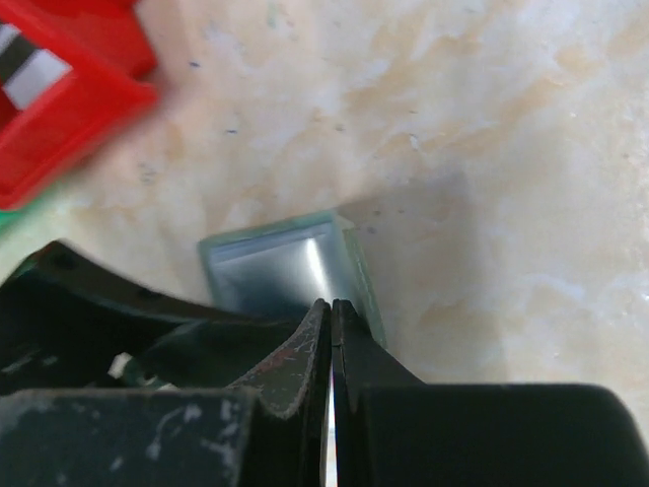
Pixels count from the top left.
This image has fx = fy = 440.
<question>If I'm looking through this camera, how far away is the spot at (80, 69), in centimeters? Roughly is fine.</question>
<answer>16 centimeters, roughly.</answer>
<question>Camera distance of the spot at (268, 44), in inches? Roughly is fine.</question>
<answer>Maybe 7 inches.</answer>
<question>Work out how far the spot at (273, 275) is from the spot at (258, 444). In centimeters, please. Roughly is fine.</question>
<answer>Best guess: 16 centimeters.</answer>
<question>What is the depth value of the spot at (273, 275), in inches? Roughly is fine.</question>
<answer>Maybe 8 inches.</answer>
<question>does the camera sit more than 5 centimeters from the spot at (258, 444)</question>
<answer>no</answer>
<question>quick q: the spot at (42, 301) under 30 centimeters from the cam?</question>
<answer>yes</answer>
